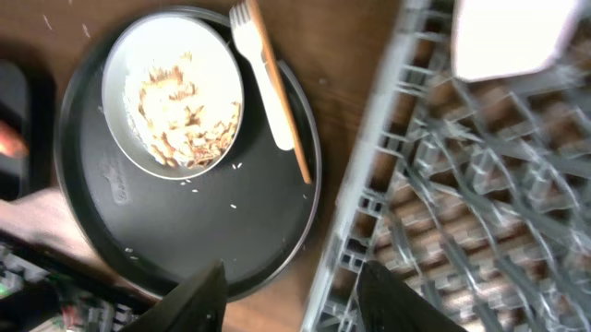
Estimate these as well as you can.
Q1. Are my fingertips within 40 centimetres of the dishwasher rack at 463,212?
A1. yes

